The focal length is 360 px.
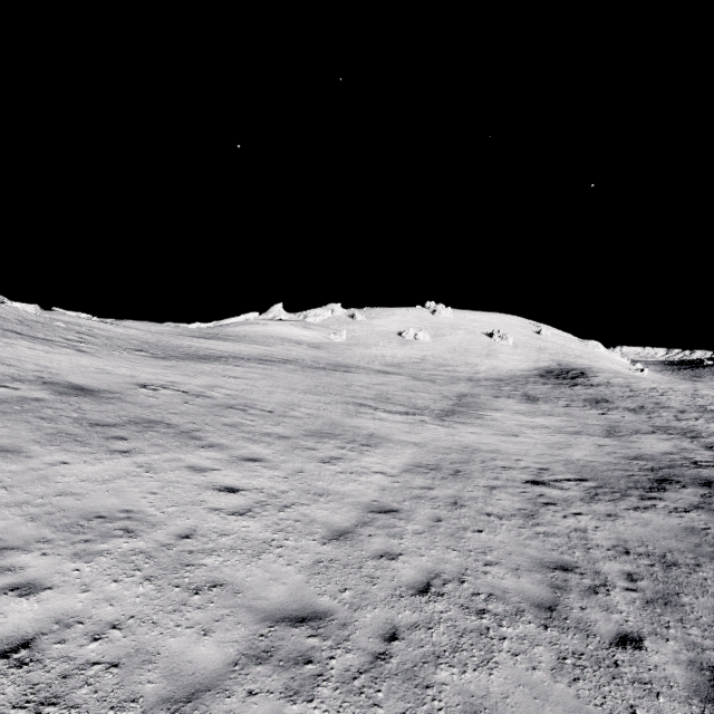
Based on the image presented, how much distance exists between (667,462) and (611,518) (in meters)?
9.91

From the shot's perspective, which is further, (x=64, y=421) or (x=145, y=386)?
(x=145, y=386)

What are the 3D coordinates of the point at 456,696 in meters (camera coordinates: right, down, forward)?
(1.26, 4.29, 4.51)

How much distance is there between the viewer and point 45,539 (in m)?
6.06

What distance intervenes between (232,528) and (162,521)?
1.37 metres

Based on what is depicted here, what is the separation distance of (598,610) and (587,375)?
64.5 meters

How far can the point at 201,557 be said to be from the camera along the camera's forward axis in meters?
6.37

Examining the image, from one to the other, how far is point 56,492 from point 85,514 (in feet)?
3.64

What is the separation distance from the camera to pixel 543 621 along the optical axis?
6020 mm

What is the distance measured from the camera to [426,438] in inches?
663

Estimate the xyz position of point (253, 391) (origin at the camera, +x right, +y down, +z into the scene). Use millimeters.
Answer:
(-5583, 1841, 19312)

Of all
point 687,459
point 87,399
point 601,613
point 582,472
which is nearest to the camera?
point 601,613

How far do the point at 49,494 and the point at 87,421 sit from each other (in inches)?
176

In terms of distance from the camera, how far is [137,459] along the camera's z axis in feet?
30.9

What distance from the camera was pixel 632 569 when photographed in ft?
26.2

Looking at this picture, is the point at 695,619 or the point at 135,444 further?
the point at 135,444

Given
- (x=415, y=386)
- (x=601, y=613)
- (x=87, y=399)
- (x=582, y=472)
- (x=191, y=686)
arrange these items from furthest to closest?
(x=415, y=386), (x=582, y=472), (x=87, y=399), (x=601, y=613), (x=191, y=686)

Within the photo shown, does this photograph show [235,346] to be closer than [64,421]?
No

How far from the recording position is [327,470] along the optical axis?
36.7 ft

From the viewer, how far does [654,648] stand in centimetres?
573

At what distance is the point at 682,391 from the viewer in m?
46.3

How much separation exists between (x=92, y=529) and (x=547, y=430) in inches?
916

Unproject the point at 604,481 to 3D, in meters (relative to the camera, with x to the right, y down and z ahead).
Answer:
(9.58, 4.82, 13.84)
